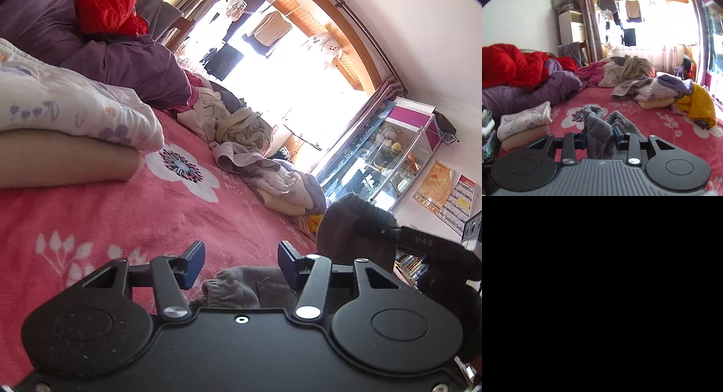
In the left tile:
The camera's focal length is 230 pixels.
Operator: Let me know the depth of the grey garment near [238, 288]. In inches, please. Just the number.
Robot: 9.1
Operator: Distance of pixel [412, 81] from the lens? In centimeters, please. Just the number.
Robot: 181.8
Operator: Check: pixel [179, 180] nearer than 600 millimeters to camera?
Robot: Yes.
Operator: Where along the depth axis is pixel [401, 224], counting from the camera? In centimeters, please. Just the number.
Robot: 166.8
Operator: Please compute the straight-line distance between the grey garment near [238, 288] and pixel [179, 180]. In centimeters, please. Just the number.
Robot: 26.6
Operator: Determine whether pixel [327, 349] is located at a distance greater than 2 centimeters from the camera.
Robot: Yes.
